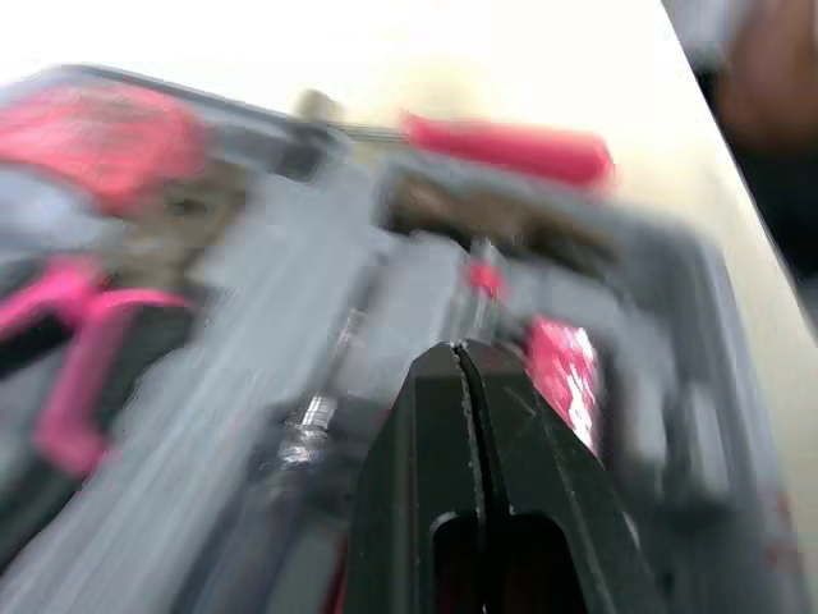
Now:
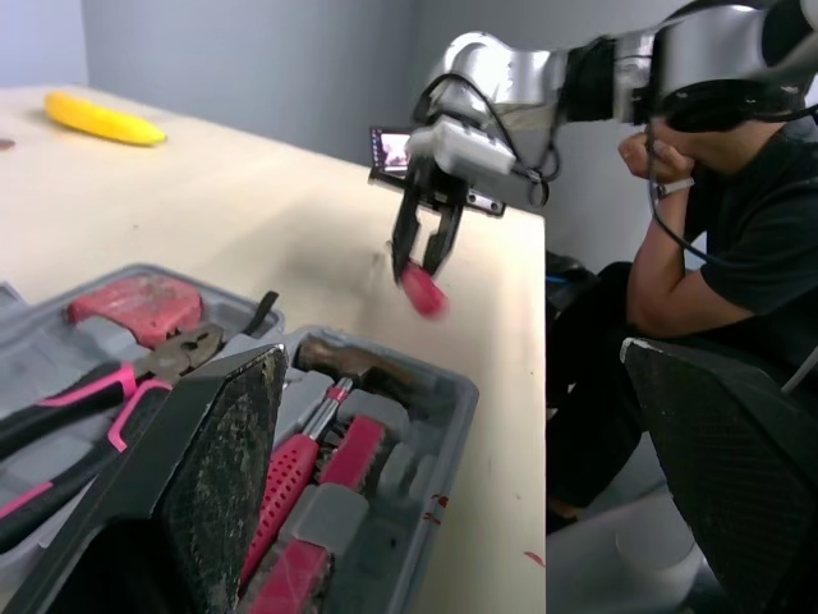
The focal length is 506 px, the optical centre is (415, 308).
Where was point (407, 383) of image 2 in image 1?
[589, 239]
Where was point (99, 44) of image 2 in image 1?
out of view
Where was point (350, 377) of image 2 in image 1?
[488, 238]
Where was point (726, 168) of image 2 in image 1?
out of view
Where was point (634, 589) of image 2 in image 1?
out of view
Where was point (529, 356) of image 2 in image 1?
[722, 174]
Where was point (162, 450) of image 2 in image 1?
on the gripper
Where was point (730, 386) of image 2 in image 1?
on the gripper
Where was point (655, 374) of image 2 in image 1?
on the gripper
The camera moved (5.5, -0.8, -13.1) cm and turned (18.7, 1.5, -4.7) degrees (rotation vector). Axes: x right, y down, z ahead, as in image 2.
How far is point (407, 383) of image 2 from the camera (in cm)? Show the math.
In image 1: (589, 239)
Lens distortion: small
Without the rotation = (589, 239) rotated by (-18.7, -1.5, 4.7) degrees = (575, 420)
Disparity in x = 575 − 407 = 168 px
Pixels from centre = 575 − 415 = 160 px
Depth = (focal length × move right − pixels from centre × move ahead) ÷ disparity = (506 × 5.5 − 160 × (-13.1)) ÷ 168 = (2783 − (-2096)) ÷ 168 = 4879 ÷ 168 = 29.0 cm
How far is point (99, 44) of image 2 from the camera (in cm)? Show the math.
In image 1: out of view, so can't triangulate
Depth by eye ≈ 81.2 cm
